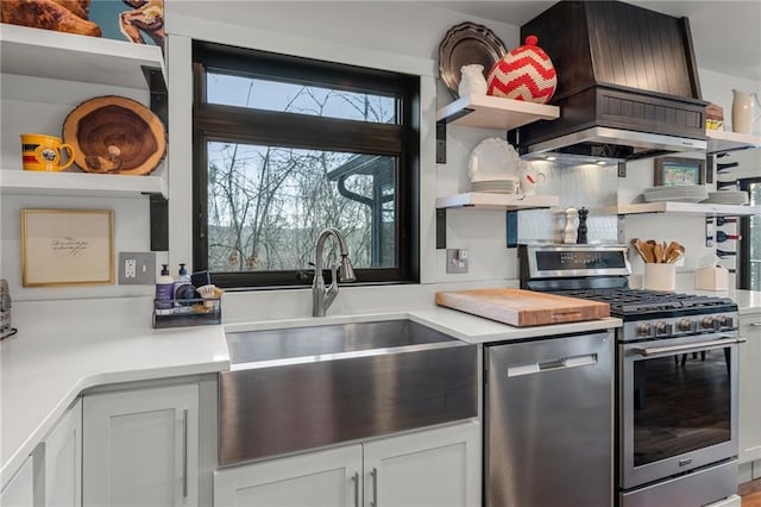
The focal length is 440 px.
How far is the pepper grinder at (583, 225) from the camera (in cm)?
246.0
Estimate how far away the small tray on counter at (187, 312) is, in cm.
163.7
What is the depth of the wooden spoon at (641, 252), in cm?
265.4
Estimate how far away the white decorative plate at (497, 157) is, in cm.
229.3
